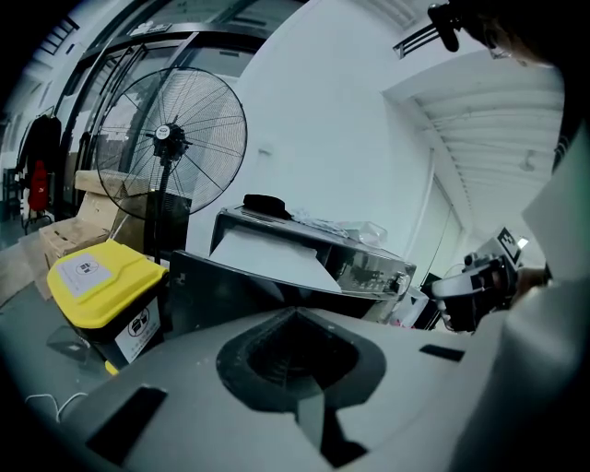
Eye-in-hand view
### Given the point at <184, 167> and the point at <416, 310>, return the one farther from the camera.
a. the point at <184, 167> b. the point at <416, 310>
b

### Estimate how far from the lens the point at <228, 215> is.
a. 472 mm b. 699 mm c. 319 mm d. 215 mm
d

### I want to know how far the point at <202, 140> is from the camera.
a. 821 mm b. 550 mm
b

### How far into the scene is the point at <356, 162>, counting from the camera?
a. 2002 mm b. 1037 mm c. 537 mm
b

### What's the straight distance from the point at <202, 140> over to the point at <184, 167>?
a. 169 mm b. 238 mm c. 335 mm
a

